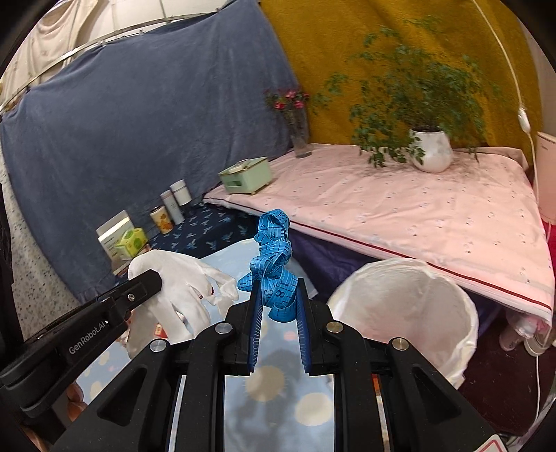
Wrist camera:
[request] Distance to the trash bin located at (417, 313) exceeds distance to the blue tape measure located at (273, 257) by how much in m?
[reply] 0.229
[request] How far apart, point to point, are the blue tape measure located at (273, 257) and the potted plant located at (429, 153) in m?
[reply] 0.654
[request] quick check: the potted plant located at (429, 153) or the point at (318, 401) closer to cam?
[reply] point at (318, 401)
